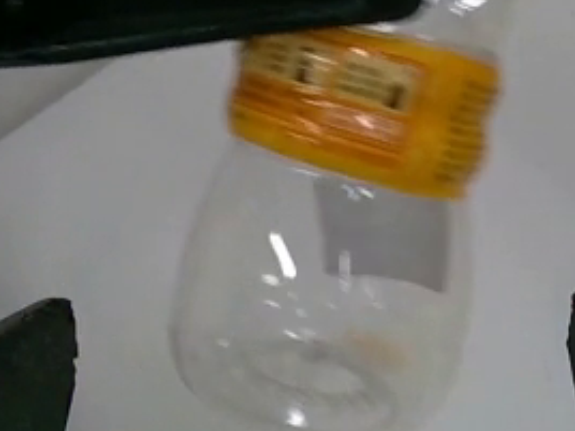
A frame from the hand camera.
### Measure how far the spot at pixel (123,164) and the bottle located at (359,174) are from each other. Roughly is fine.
I'd say 0.59 m.

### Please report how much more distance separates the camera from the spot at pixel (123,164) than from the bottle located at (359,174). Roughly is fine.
By about 0.57 m.

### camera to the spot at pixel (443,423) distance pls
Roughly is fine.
0.50 m or so.

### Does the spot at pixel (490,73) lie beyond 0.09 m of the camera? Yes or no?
Yes.

